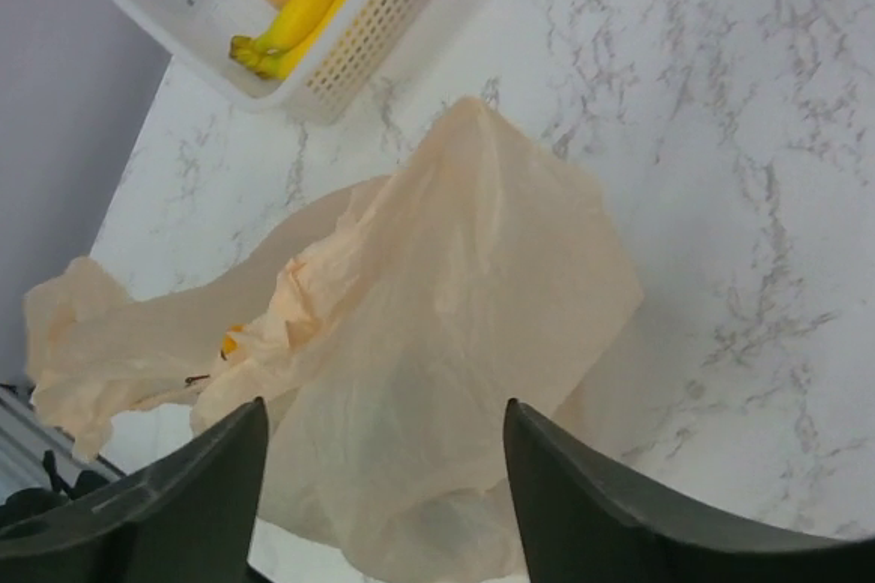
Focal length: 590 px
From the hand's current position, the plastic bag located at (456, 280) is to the right.
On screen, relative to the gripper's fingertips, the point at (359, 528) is lower.
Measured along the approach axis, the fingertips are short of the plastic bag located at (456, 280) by 7 centimeters.
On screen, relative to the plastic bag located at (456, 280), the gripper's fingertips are lower.
